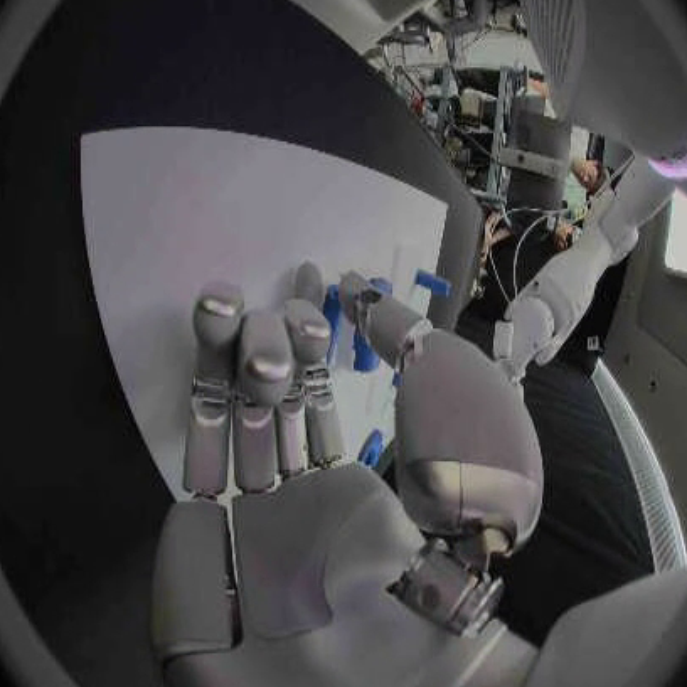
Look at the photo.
Verify: pixel (251, 96) has smaller depth from the camera than pixel (303, 283). Reply YES or NO. YES.
Verify: pixel (366, 216) has smaller depth from the camera than pixel (155, 418). Reply YES or NO. NO.
Verify: pixel (423, 234) has smaller depth from the camera than pixel (175, 425). Reply YES or NO. NO.
Tell me how far into the scene pixel (504, 138) sits, measured from the camera. (Unit: meters) Reply in plain English. About 0.827 metres from the camera.
Estimate the true distance between pixel (504, 138) and pixel (251, 96). (Unit: meters) Reply in plain English. It's about 1.394 metres.
Determine the distance from pixel (366, 216) to pixel (303, 283). (Unit: meters) Reply in plain English. About 0.068 metres.
